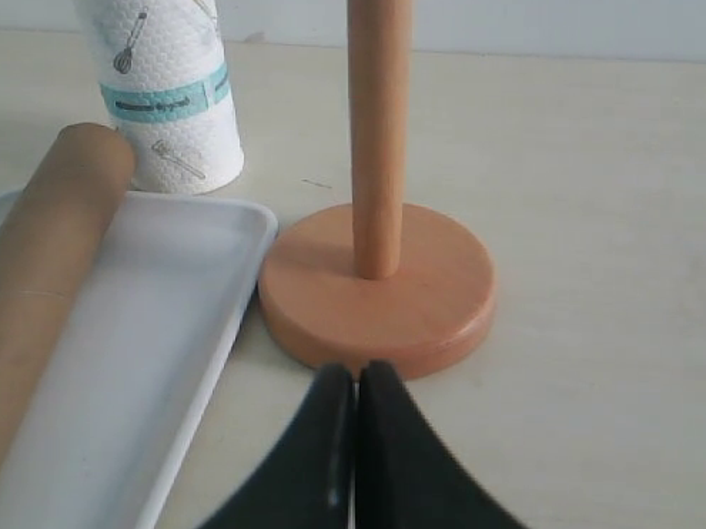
[request] Estimate the distance between the camera and the brown cardboard tube near 7,304. Use a full sentence.
[reply] The z-distance from the camera to the brown cardboard tube near 7,304 is 12.7 inches.
[request] Estimate the distance between the camera and the wooden holder near 380,270. Use a full sentence.
[reply] The z-distance from the camera to the wooden holder near 380,270 is 14.3 inches.
[request] Estimate the distance between the camera and the paper towel roll near 159,43. Use a full sentence.
[reply] The z-distance from the camera to the paper towel roll near 159,43 is 15.8 inches.
[request] Estimate the distance between the camera and the white tray near 150,342. Use a full sentence.
[reply] The z-distance from the camera to the white tray near 150,342 is 14.4 inches.
[request] Estimate the distance between the camera and pixel 594,106. Use a full sentence.
[reply] The z-distance from the camera to pixel 594,106 is 22.0 inches.
[request] Estimate the distance between the camera and pixel 606,331. Use a full sentence.
[reply] The z-distance from the camera to pixel 606,331 is 14.4 inches.
[request] depth from camera for pixel 33,104
Use a full sentence.
[reply] The range from the camera to pixel 33,104 is 23.2 inches.
